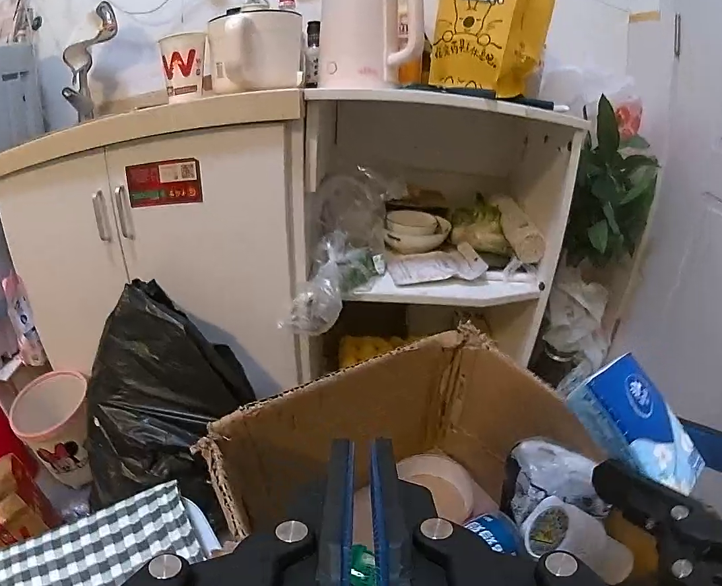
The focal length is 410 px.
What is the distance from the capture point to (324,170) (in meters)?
0.757

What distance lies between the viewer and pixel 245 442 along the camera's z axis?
0.243 metres

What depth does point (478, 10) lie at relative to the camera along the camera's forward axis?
23.53 inches

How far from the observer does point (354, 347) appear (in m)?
1.039

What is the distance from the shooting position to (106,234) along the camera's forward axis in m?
0.657

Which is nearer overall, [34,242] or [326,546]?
[326,546]

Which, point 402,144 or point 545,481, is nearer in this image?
point 545,481

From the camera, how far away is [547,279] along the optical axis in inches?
30.26

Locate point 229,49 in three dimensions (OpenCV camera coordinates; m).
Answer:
(-0.198, -0.385, 0.528)

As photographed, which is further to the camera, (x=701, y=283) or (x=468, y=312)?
(x=468, y=312)

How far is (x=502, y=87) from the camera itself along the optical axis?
0.629m

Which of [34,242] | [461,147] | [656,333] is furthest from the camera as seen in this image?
[461,147]

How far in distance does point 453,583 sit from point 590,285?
1048 millimetres

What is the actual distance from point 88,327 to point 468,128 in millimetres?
1009

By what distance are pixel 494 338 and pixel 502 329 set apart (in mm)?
70

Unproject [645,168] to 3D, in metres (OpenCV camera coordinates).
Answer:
(0.628, -0.303, 0.720)

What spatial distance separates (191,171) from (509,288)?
2.036 feet

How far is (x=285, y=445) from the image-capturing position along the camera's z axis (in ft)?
0.867

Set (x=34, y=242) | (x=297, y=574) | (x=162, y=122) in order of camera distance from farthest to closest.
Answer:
(x=34, y=242) > (x=162, y=122) > (x=297, y=574)

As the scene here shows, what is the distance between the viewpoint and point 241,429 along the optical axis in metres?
0.236

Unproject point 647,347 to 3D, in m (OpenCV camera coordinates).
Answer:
(0.706, 0.107, 0.815)

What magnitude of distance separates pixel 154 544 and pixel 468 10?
2.919 feet

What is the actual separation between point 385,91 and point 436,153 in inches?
17.58
